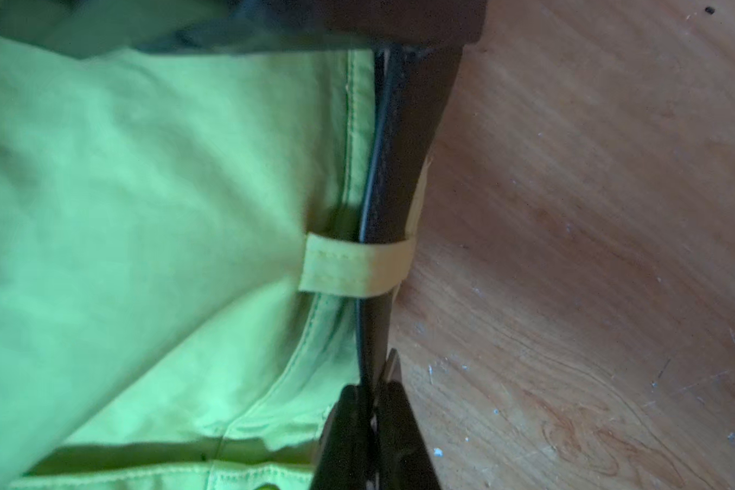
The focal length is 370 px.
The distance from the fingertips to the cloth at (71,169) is 8.8 centimetres.
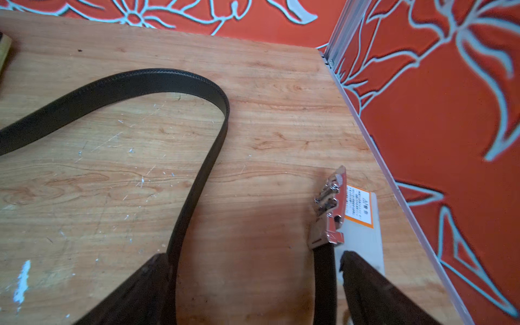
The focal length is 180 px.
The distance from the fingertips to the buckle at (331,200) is 11.2 centimetres.
